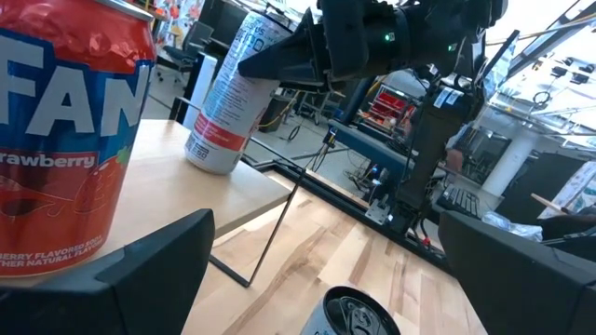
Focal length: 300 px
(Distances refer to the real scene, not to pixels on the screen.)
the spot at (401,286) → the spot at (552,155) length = 471.2 centimetres
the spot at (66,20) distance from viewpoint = 9.9 centimetres
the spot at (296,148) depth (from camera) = 370.6 centimetres
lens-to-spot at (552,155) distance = 401.1 centimetres
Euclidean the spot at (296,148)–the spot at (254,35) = 345.1 centimetres
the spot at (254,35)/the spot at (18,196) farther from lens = the spot at (254,35)
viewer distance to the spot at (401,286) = 57.5 centimetres
